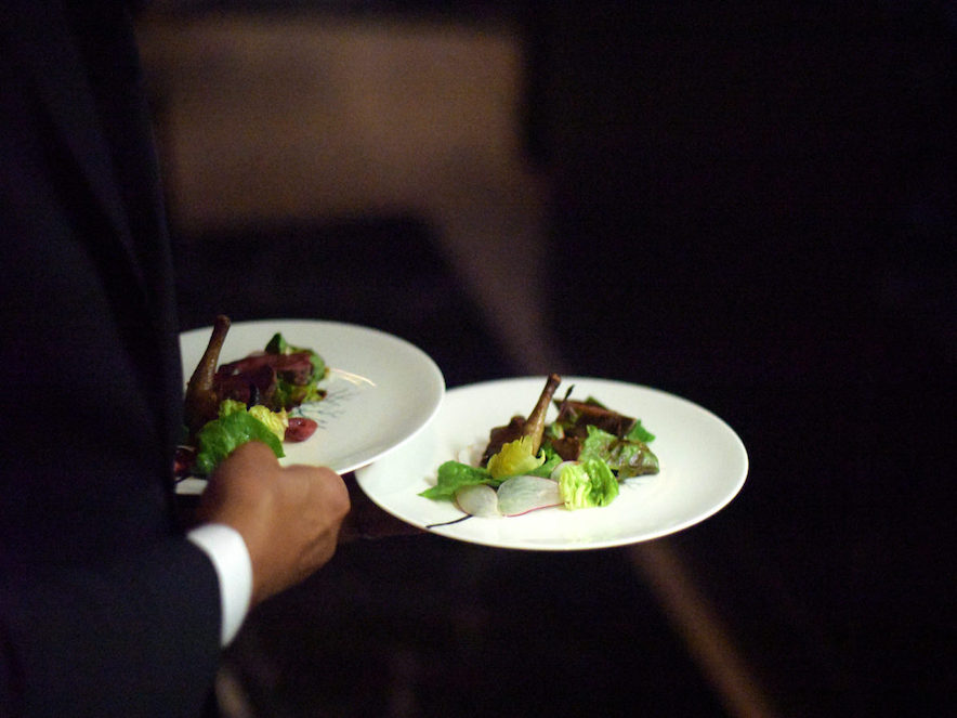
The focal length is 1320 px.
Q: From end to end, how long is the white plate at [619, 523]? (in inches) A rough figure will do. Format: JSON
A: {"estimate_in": 12}
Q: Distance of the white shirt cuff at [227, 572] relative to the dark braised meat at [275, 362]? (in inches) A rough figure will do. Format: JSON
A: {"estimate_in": 12}
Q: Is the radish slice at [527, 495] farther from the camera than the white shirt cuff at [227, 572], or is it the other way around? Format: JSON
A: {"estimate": "radish slice"}
